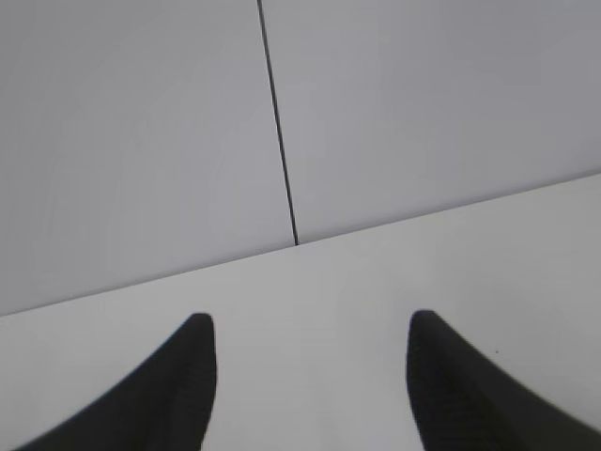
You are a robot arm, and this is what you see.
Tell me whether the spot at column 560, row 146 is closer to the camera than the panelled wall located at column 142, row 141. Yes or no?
no
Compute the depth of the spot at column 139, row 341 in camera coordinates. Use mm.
399 millimeters
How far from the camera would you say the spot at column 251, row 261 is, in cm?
46.6 centimeters
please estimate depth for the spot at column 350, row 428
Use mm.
311 millimeters
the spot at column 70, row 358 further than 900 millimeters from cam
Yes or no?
no
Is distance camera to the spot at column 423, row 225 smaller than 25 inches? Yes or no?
yes
